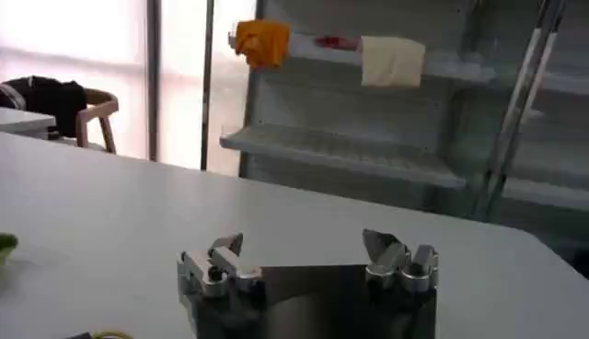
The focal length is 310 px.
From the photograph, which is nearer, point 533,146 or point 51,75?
point 533,146

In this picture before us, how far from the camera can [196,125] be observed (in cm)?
182.9

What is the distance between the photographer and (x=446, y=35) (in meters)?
1.29

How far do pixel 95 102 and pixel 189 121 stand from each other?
54.5cm

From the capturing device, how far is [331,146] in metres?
1.26

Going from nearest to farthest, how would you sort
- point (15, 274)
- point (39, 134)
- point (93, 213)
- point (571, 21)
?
1. point (15, 274)
2. point (93, 213)
3. point (39, 134)
4. point (571, 21)

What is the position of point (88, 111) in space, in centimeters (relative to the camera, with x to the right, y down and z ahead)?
(-97.1, -29.7, 139.9)

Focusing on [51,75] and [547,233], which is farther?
[51,75]

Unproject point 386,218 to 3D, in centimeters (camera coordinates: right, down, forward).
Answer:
(15.0, 7.3, 51.5)

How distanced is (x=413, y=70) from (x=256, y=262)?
0.88m

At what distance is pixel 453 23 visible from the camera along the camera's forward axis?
49.98 inches

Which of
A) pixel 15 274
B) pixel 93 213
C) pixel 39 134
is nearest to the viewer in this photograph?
pixel 15 274

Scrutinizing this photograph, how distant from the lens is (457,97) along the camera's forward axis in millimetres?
1303

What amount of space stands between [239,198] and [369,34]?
1129 millimetres

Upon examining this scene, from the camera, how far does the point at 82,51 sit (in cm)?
187.6

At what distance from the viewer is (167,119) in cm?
186.4

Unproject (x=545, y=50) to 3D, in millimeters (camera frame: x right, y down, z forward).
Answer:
(668, -337, 814)

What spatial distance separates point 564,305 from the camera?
13.74 inches

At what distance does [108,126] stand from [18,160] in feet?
3.81

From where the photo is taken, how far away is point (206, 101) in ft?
3.37

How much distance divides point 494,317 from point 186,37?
1857mm

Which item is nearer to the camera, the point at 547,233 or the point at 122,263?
the point at 122,263

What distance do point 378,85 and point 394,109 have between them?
39.9 cm
